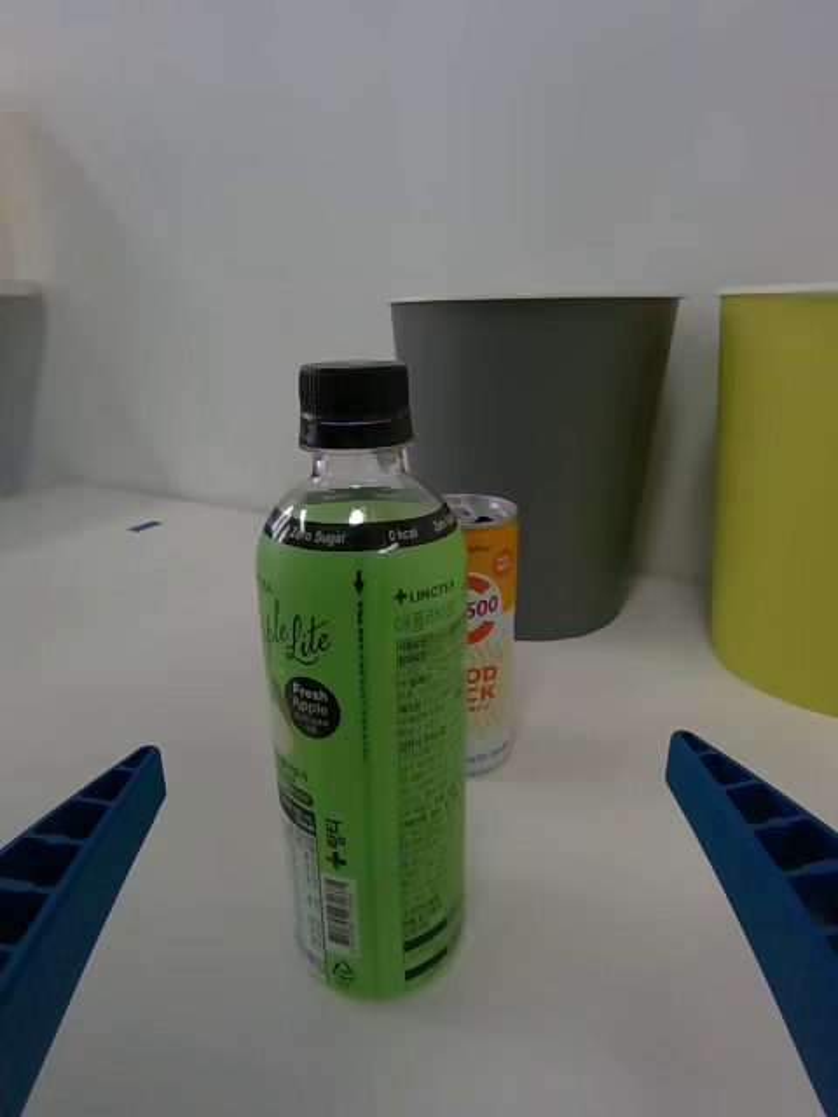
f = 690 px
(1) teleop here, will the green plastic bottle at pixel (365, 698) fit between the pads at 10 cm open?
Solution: yes
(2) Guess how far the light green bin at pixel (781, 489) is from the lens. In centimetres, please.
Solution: 36.4 cm
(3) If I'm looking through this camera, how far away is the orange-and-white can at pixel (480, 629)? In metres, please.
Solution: 0.315 m
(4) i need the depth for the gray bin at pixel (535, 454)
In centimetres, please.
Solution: 42.7 cm
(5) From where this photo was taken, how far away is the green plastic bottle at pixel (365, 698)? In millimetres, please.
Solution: 188 mm
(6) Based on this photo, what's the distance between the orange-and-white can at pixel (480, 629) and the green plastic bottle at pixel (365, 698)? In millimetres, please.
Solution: 135 mm
